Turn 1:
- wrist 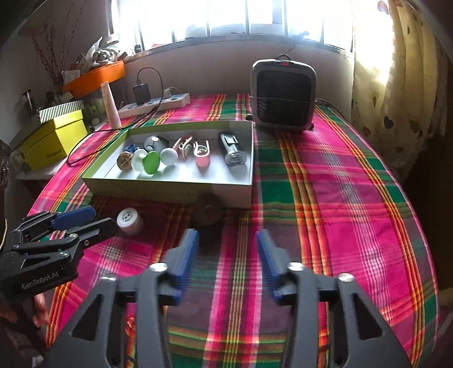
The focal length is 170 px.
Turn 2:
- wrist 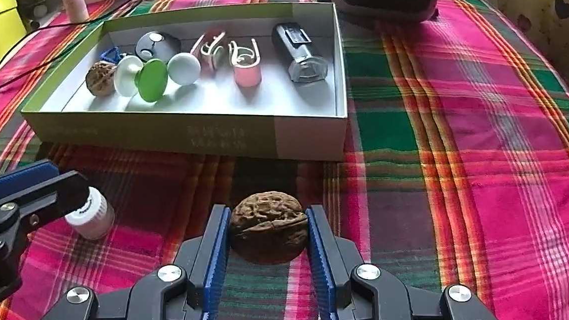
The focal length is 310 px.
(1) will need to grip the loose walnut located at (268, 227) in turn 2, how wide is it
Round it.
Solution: 3 centimetres
